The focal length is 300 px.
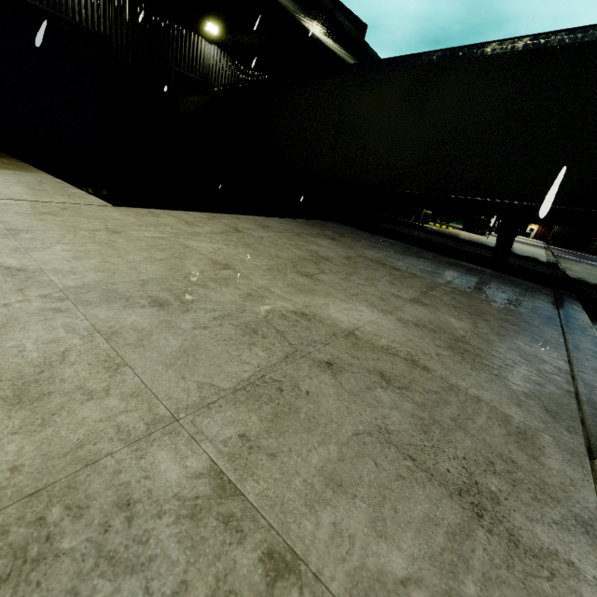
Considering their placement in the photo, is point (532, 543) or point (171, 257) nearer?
point (532, 543)

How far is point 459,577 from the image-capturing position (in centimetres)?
78

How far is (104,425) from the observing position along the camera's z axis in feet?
3.16

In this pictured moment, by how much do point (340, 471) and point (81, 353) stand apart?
114 cm

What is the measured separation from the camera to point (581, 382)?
1.98 m

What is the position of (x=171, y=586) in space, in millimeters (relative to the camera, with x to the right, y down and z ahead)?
(-274, 620, 643)

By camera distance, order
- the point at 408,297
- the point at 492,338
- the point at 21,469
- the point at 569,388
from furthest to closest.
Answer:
the point at 408,297 → the point at 492,338 → the point at 569,388 → the point at 21,469

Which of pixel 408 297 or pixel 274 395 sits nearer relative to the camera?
pixel 274 395

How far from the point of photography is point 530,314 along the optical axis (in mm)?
3432

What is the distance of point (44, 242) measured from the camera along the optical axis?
7.55 feet

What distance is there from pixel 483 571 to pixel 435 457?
36 cm

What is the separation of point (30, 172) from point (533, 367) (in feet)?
24.0

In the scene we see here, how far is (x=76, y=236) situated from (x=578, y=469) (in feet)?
11.8

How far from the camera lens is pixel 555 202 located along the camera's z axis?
5352 mm

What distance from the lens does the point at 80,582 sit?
2.03ft

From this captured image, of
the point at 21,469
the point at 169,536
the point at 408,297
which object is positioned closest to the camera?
the point at 169,536

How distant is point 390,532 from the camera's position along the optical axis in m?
0.85

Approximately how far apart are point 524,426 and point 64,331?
2206mm

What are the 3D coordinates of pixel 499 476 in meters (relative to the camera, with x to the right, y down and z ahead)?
(0.75, 0.67, 1.12)

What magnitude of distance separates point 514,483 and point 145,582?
1.22 metres

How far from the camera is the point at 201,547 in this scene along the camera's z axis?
0.72m

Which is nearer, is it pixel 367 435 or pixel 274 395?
pixel 367 435

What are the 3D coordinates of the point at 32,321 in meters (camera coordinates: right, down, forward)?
(-1.23, 0.11, 1.38)
